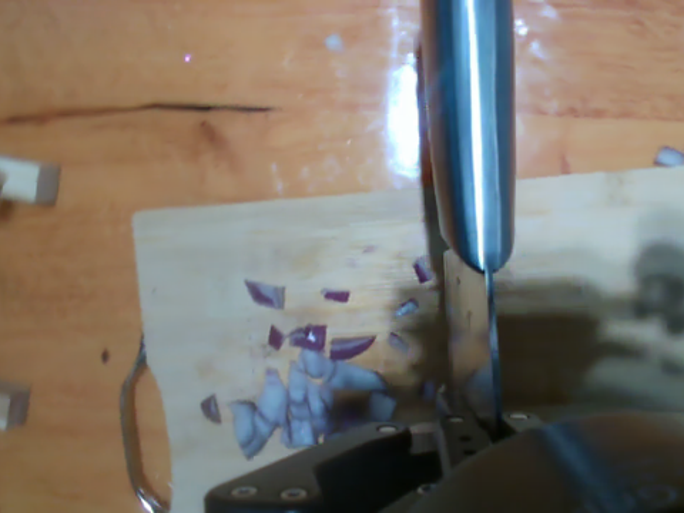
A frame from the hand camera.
I'm trying to figure out if the spot at pixel (428, 245) or the spot at pixel (97, 441) is closer to the camera. Which? Answer in a sentence.
Answer:
From the camera's viewpoint, the closer of the spot at pixel (428, 245) and the spot at pixel (97, 441) is the spot at pixel (428, 245).
how far away is the spot at pixel (116, 324) from the camera in this shot
Round it. Answer in a sentence.
Answer:
The distance between the lens and the spot at pixel (116, 324) is 36 centimeters.
How far into the scene is the spot at pixel (572, 101), counting from the camera? Round it. Answer in a sentence.
Answer:
Relative to the camera, the spot at pixel (572, 101) sits at a depth of 32 centimeters.
How far does the camera sit from the spot at pixel (264, 156)? Round it. Answer in a sentence.
Answer:
The spot at pixel (264, 156) appears at a camera distance of 34 centimeters.
